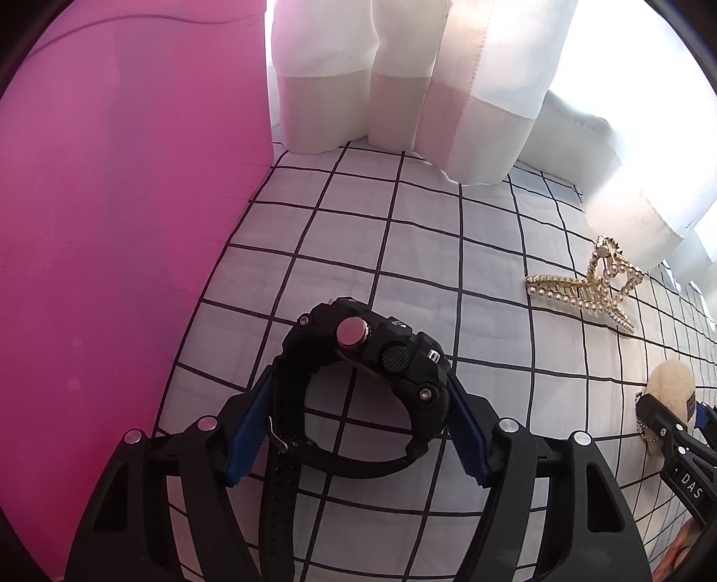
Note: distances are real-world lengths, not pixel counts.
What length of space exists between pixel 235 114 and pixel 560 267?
8.92 inches

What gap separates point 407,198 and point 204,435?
6.85 inches

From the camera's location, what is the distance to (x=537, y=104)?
115 millimetres

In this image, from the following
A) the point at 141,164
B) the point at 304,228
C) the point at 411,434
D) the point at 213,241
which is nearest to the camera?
the point at 141,164

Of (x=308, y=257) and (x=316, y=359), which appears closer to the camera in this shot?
(x=316, y=359)

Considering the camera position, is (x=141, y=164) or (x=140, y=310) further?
(x=140, y=310)

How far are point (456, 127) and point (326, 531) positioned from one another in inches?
9.58

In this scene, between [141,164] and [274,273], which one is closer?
[141,164]

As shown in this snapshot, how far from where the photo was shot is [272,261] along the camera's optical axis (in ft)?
0.49

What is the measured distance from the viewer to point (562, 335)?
134 mm

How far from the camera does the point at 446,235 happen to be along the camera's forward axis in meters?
0.16

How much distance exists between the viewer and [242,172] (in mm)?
146

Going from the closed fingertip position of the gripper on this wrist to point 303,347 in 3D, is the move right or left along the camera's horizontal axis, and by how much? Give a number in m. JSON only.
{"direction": "left", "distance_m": 0.020}

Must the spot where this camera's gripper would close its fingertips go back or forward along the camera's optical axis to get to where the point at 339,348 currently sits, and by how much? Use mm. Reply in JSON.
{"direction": "back", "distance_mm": 50}

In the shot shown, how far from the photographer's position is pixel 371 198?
17.4 centimetres

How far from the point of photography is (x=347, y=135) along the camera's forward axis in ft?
0.65

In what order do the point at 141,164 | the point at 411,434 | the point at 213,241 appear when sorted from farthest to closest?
the point at 213,241, the point at 411,434, the point at 141,164

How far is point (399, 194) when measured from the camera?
178mm

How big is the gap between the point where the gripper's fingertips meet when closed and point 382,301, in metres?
0.04

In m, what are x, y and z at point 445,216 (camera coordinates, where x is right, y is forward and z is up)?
(0.058, 0.170, 0.054)

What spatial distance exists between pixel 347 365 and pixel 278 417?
4.2 centimetres

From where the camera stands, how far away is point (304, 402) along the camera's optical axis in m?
0.12

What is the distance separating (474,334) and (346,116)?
180 millimetres

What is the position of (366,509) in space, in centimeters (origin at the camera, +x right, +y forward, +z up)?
(0.4, 9.6, -9.4)

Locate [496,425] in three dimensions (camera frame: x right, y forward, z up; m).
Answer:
(0.042, 0.069, -0.039)

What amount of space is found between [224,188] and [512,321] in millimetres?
178

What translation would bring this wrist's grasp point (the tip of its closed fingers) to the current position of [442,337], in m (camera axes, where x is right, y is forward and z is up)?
(0.043, 0.003, 0.015)
